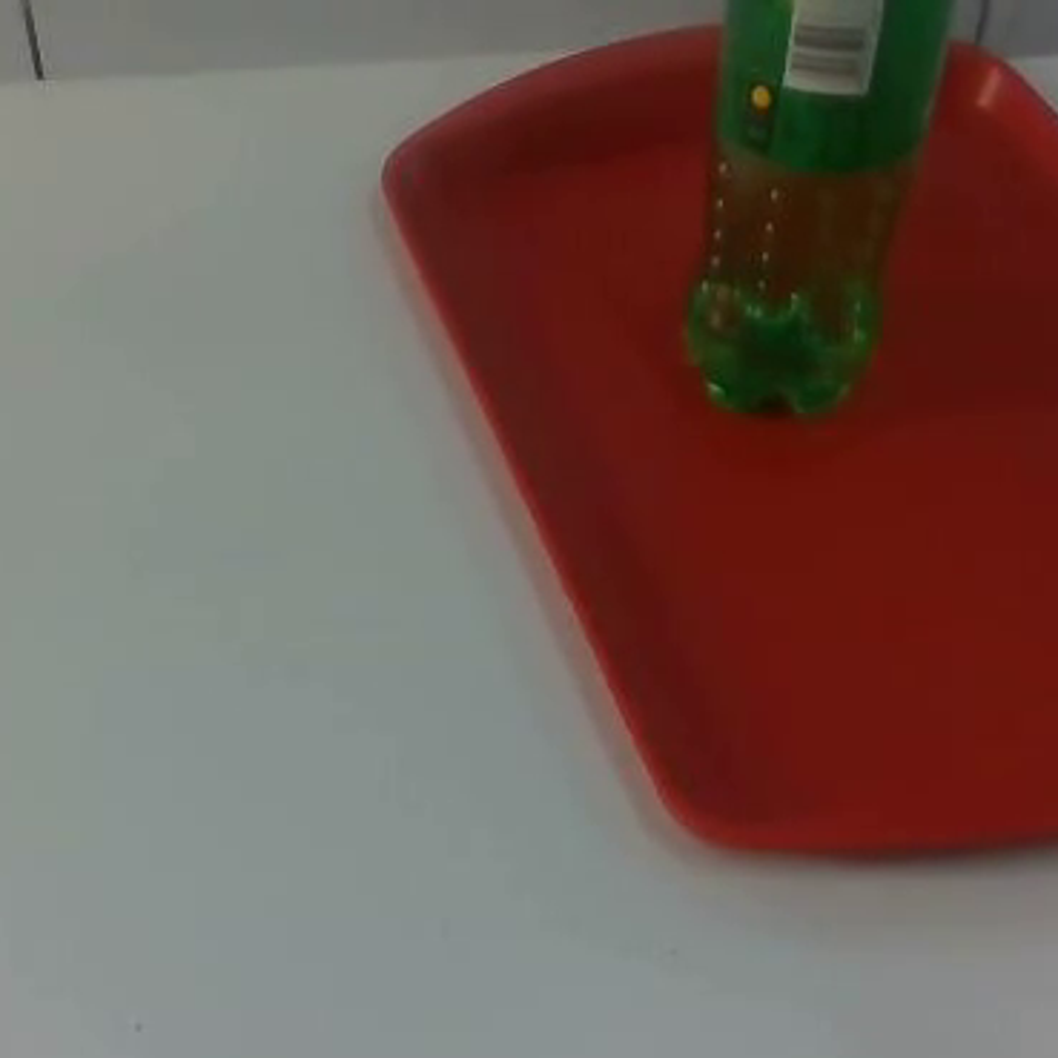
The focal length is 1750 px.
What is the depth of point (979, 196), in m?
0.664
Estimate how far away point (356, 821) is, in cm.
48.5
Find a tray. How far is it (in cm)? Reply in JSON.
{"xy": [1019, 660], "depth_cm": 51.4}
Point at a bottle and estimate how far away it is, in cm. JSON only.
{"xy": [795, 213], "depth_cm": 52.8}
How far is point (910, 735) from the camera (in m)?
0.498
